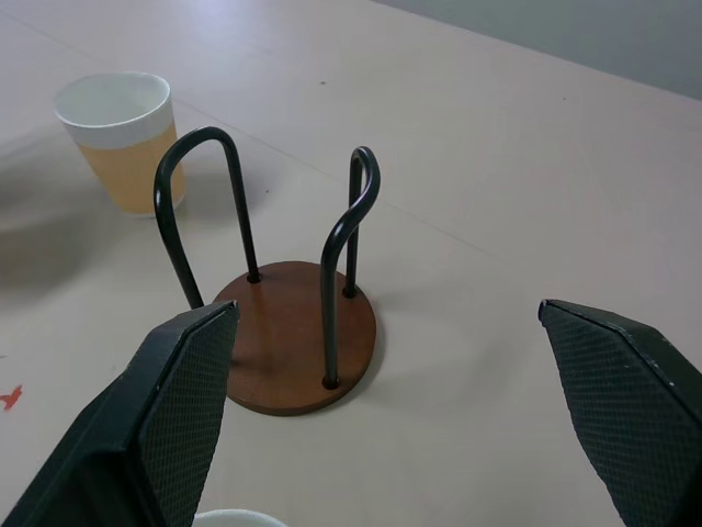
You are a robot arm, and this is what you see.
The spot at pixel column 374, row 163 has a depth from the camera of 17.1 centimetres.
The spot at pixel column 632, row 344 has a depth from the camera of 7.3 centimetres.
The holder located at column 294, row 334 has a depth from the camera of 25.4 centimetres.
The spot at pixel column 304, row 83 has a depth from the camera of 46.4 centimetres.
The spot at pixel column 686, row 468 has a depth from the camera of 6.1 centimetres.
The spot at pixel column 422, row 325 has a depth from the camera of 26.6 centimetres.
